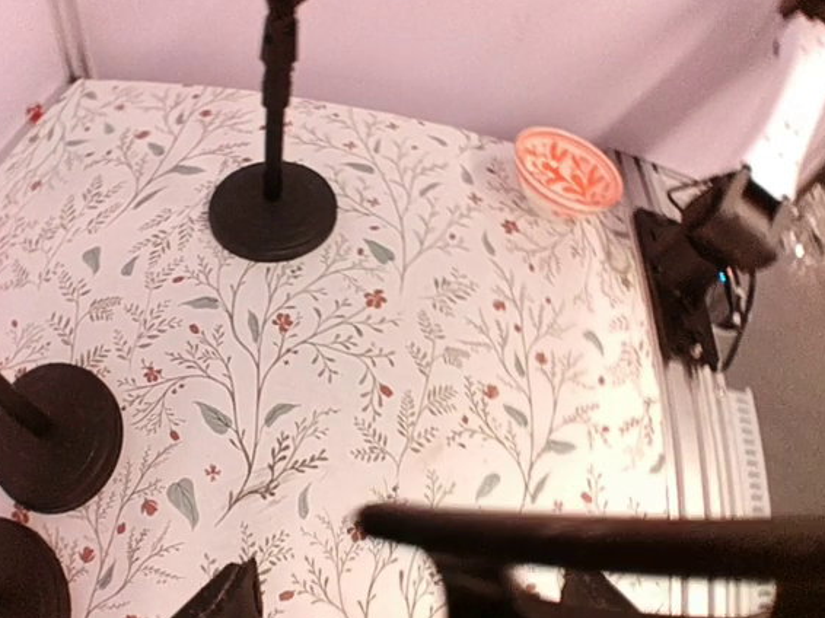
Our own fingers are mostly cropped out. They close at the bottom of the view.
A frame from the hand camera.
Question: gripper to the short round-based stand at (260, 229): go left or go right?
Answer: left

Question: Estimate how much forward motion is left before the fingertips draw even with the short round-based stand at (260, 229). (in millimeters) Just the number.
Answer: 330

